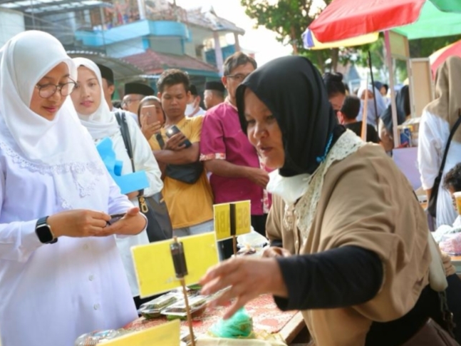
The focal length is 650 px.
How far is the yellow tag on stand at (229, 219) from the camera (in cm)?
246.5
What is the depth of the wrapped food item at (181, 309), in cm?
243.0
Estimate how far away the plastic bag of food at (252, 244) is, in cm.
354.1
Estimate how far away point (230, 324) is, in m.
2.047
